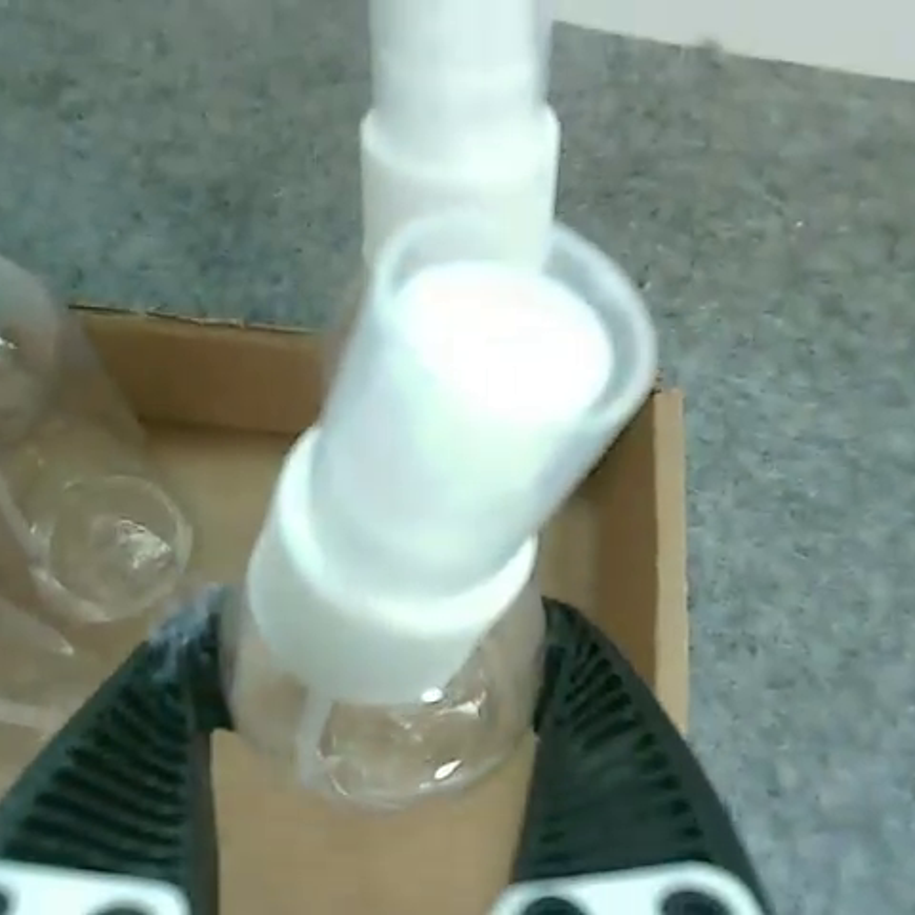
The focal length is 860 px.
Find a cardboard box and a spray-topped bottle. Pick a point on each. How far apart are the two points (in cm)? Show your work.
Cardboard box: pixel (222, 395), depth: about 20.1 cm
Spray-topped bottle: pixel (458, 132), depth: about 8.7 cm
Gap in the image plane: about 5.2 cm
Depth gap = 20.1 - 8.7 = 11.4 cm
Total distance = sqrt(gap in the image plane^2 + depth gap^2) = sqrt(5.2^2 + 11.4^2) = 12.5 cm
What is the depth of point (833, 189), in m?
0.249
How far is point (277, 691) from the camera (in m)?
0.094
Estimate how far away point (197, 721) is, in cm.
9.7
